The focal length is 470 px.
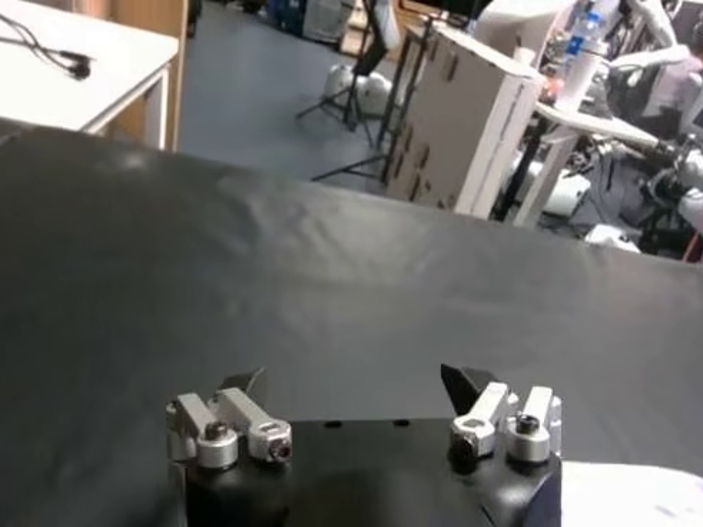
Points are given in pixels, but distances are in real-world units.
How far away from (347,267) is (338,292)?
0.040 m

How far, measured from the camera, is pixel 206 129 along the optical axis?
274.0cm

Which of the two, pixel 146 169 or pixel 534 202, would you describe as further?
pixel 534 202

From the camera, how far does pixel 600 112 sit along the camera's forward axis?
4.730 ft

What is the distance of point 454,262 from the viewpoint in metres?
0.482

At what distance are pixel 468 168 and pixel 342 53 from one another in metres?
5.007

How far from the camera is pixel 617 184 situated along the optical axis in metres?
3.888

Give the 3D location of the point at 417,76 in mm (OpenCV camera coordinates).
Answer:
(313, -892, 2252)

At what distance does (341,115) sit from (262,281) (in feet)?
11.341

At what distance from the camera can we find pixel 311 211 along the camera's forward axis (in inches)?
19.39

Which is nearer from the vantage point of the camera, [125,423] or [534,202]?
[125,423]

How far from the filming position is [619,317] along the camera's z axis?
479mm

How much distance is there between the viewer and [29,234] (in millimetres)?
350

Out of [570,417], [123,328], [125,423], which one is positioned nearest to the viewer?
[125,423]

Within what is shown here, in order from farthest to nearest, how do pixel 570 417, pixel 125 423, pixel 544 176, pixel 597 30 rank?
pixel 544 176 → pixel 597 30 → pixel 570 417 → pixel 125 423

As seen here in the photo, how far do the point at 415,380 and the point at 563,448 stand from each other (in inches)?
4.20

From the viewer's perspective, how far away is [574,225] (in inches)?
115.27

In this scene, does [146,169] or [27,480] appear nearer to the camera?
[27,480]

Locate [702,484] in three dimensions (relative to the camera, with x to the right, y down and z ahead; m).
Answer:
(0.224, 0.141, 0.303)

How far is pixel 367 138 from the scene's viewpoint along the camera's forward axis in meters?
3.347

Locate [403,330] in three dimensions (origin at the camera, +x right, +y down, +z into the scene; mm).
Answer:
(41, 53, 374)

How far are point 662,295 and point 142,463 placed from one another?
0.560 metres

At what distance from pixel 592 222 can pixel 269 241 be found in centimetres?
310.1
